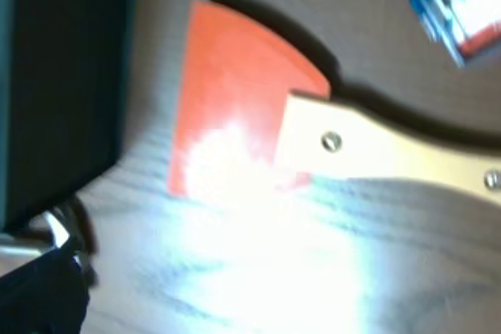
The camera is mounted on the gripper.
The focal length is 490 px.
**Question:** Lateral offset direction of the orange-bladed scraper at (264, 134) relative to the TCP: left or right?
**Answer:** left

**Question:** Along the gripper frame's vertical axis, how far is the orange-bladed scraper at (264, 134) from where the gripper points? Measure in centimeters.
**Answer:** down by 3.8

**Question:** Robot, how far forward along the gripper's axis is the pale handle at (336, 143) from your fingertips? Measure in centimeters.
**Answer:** 13.2

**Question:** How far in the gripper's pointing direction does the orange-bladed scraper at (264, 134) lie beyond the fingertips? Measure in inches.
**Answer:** 5.4

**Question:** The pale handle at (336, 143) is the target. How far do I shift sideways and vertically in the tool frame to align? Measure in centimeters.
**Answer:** right by 0.9, then down by 4.0

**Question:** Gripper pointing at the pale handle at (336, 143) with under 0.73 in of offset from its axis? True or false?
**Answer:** False.

